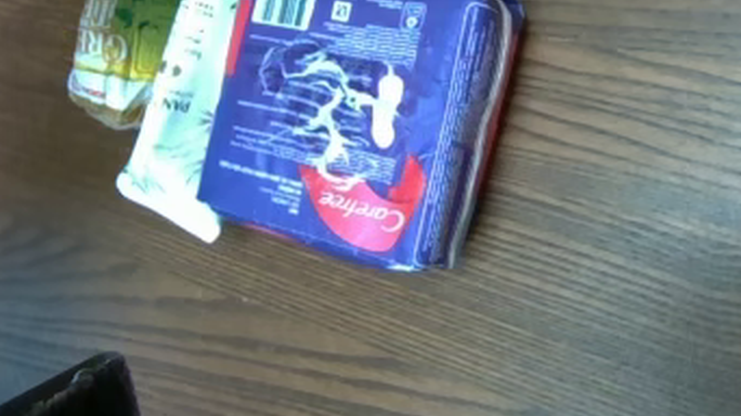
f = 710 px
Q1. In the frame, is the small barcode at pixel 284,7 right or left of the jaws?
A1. left

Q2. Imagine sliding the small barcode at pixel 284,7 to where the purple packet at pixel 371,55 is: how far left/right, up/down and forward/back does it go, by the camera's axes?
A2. right 1.6 inches; down 0.9 inches; back 0.7 inches

